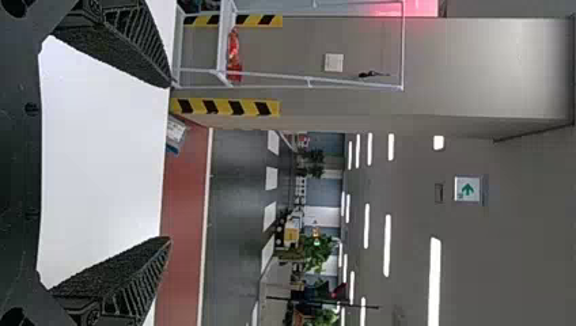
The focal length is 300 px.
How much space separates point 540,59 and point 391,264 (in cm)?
475.6

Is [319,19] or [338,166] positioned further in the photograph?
[338,166]

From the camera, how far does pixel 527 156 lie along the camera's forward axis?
2226mm

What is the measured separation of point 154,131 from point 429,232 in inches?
167.85

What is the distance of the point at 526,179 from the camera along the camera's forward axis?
222.6 cm

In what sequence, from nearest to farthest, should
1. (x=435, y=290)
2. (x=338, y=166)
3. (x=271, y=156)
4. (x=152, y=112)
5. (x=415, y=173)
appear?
(x=152, y=112) < (x=435, y=290) < (x=415, y=173) < (x=271, y=156) < (x=338, y=166)

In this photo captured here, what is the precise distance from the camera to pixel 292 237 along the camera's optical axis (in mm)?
8589

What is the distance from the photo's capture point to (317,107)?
200.1 centimetres

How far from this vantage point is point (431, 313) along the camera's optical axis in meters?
3.763

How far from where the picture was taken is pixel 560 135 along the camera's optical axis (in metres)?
1.938

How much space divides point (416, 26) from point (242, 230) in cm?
368.6

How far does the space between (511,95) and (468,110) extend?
0.287 metres

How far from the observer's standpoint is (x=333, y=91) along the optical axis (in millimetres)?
1985

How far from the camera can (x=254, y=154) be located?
17.349 feet

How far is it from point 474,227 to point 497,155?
0.781 meters

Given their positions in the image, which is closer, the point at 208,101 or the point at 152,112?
the point at 152,112

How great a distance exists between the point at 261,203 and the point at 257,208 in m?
0.418

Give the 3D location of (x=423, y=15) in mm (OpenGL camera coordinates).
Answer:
(940, 1019, -2032)

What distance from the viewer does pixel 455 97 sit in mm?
1908

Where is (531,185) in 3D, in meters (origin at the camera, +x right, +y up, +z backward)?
(1.817, -0.176, -2.171)

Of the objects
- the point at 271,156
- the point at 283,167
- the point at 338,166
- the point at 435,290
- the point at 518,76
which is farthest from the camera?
the point at 338,166

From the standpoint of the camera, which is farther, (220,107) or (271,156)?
(271,156)

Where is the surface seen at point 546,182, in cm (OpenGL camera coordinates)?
(180.3, -14.6, -203.0)
